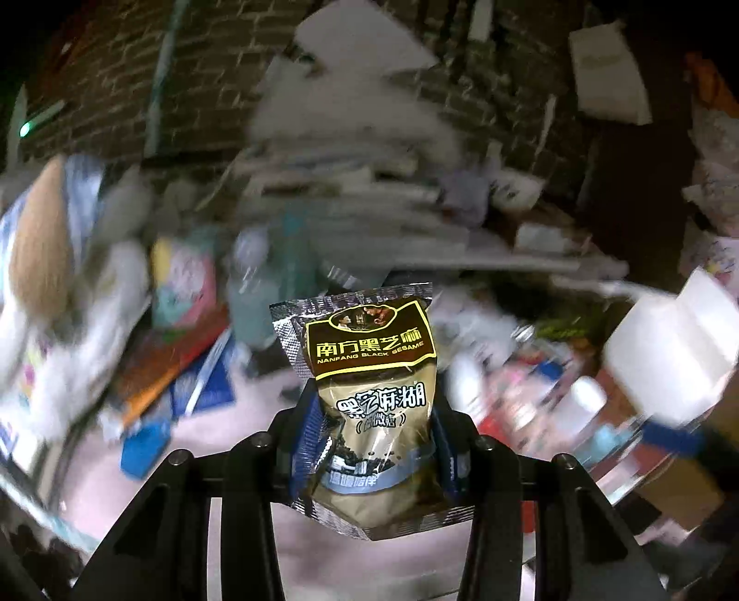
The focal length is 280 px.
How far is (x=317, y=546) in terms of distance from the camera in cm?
12.8

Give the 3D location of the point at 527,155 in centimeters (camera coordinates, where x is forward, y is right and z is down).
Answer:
(59.7, 43.2, -43.5)

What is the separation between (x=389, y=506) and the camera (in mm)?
85

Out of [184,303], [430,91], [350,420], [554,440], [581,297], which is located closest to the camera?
[350,420]

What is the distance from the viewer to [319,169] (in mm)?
305

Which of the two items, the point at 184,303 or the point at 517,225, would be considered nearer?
the point at 184,303

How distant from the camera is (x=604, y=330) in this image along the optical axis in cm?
33.2

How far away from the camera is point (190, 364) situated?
0.715ft

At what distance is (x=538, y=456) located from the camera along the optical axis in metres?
0.17

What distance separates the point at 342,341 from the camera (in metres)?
0.11

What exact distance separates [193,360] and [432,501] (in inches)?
9.04

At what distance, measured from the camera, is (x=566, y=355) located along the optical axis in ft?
1.08

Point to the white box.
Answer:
(669, 342)

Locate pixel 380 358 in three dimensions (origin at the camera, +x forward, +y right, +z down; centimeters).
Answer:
(10.4, 0.4, 1.6)

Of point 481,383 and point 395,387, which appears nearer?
point 395,387

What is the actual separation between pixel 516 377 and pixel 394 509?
7.19 inches

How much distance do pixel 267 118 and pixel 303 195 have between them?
0.16 meters

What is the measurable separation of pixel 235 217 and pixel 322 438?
12.64 inches
